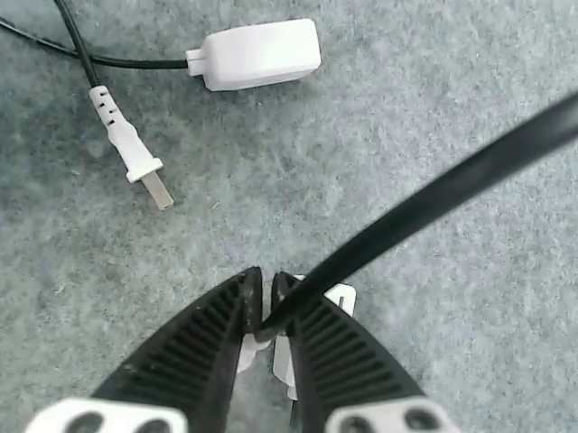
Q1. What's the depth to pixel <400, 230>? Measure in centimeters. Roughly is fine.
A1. 7 cm

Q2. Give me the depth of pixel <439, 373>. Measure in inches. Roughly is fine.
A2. 9 in

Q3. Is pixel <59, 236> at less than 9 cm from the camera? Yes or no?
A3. no

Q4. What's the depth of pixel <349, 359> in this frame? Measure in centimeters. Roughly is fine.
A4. 9 cm

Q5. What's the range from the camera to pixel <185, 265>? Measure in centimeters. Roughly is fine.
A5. 18 cm

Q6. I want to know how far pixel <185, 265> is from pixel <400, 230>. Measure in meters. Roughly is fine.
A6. 0.13 m

